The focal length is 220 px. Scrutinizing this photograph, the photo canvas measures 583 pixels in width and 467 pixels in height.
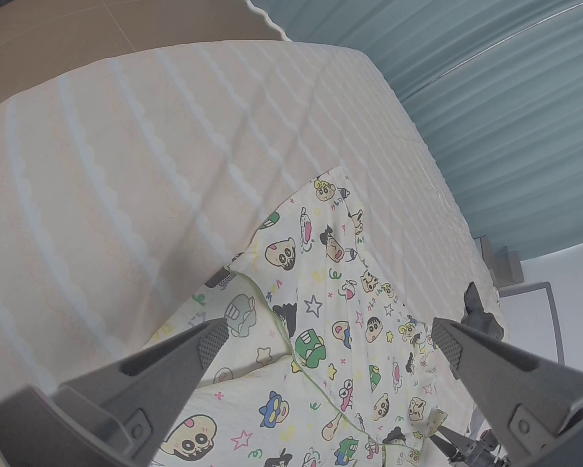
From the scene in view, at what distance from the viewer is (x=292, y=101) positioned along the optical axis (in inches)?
15.45

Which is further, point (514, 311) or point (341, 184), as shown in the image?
point (514, 311)

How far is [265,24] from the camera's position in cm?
114.1

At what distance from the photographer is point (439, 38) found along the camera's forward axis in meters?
0.708

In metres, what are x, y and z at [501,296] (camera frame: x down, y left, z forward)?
(0.547, -1.608, 1.187)

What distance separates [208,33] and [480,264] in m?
2.070

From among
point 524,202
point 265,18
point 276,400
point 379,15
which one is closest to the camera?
point 276,400

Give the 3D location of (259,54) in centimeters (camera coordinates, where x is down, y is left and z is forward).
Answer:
(-37.6, 8.4, 37.6)

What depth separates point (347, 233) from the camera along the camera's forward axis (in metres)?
0.364

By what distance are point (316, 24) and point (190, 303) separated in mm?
1610

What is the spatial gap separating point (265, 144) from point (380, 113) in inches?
22.64

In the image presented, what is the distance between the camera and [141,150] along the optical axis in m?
0.217

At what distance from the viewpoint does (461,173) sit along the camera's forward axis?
1.139 meters

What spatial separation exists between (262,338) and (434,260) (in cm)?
59.8

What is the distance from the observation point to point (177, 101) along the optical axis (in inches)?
9.98

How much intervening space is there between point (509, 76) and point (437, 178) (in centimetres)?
76.7

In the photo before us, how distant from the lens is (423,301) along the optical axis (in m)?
0.486

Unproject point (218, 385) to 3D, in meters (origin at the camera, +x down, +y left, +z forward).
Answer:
(0.145, 0.073, 0.185)

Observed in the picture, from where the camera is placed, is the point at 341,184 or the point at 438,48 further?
the point at 438,48

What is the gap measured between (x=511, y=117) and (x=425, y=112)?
1.795ft

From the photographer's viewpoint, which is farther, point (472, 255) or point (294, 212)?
point (472, 255)

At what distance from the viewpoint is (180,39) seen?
75.5cm

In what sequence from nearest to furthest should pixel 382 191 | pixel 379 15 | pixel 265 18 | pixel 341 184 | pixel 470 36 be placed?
pixel 341 184, pixel 382 191, pixel 470 36, pixel 379 15, pixel 265 18
